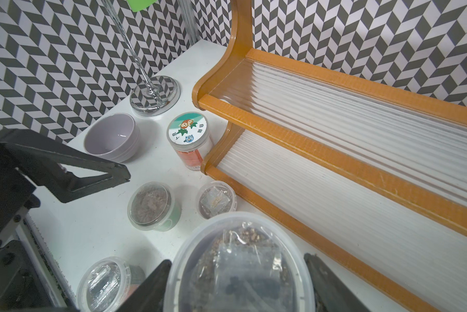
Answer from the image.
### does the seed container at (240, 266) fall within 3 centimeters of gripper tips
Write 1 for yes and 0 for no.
1

